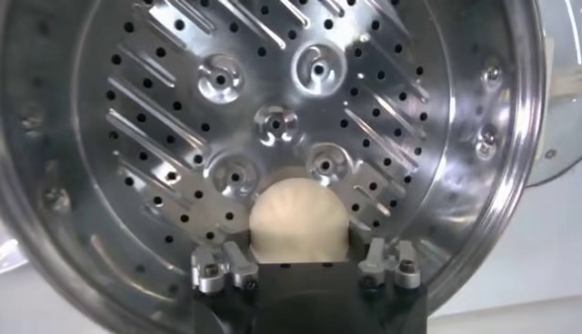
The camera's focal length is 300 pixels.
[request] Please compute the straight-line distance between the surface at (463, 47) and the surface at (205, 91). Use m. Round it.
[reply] 0.19 m
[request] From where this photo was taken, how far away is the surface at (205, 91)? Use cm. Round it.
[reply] 22 cm
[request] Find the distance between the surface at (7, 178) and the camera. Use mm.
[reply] 151 mm
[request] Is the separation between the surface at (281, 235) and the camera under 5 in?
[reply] No
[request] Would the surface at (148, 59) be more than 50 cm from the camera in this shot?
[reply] No
